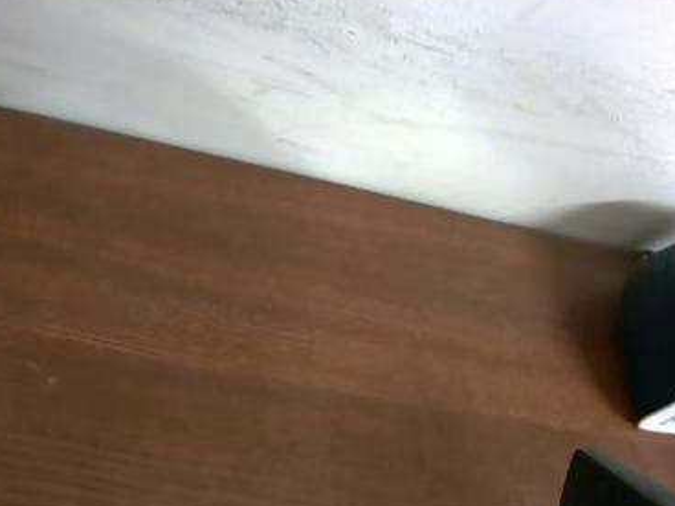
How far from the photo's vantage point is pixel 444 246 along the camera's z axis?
1.451ft

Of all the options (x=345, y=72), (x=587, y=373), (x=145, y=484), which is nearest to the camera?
(x=145, y=484)

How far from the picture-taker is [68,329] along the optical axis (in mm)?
327

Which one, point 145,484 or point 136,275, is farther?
point 136,275

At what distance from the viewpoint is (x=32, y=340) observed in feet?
1.041

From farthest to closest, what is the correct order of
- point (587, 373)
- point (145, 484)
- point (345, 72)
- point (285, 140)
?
1. point (587, 373)
2. point (285, 140)
3. point (345, 72)
4. point (145, 484)

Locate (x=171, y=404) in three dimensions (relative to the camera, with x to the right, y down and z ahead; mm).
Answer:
(-95, 86, 328)

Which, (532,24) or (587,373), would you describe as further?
(587,373)

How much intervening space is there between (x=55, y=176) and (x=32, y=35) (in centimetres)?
8.5

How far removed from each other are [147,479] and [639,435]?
32.9cm

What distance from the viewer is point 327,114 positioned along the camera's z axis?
1.243 feet

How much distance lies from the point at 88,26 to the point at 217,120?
0.314 ft

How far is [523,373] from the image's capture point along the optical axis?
416mm

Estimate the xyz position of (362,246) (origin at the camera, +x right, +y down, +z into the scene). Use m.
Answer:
(0.016, -0.004, 0.419)

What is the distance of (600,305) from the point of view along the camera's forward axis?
1.527 ft

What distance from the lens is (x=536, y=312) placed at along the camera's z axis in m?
0.443

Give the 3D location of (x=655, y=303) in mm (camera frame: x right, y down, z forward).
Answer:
(212, 34, 421)

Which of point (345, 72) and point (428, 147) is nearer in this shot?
point (345, 72)

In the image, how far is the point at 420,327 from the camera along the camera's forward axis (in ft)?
1.330

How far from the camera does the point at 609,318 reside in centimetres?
46.3

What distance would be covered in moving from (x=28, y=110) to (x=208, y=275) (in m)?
0.168

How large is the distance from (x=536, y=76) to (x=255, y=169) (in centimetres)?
18.6

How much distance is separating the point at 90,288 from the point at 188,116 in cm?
12.8
